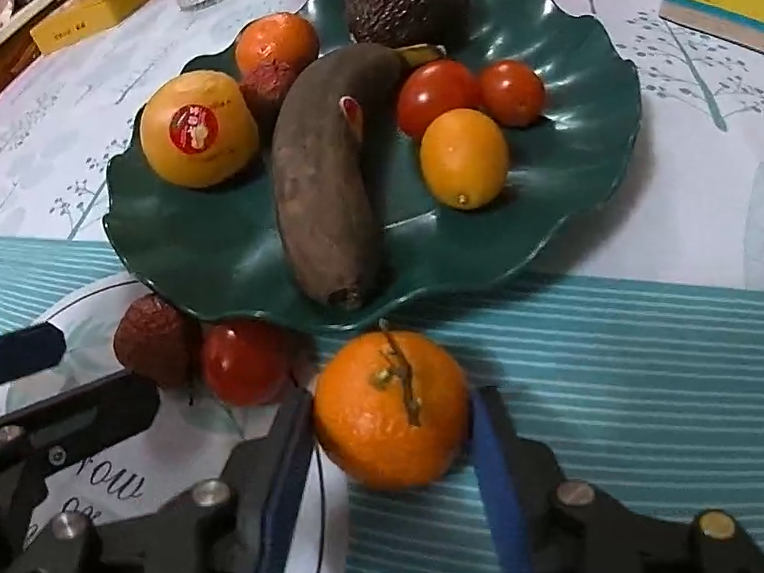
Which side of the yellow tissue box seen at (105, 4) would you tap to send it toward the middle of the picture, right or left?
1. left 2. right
1
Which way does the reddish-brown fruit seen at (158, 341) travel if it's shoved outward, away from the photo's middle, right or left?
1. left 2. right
1
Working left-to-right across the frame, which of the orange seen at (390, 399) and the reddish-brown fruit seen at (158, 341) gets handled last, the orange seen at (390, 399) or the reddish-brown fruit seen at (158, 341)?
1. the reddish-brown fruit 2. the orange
2
